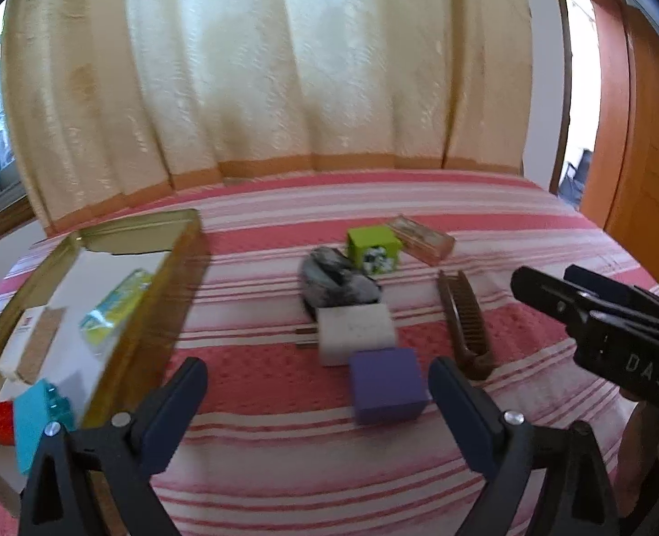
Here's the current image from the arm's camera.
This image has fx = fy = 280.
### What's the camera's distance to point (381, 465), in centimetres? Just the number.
11.5

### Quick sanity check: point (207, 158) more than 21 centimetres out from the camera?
yep

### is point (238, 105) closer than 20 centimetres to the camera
nope

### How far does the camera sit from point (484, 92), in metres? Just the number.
0.405

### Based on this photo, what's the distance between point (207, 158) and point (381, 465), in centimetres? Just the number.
45.6

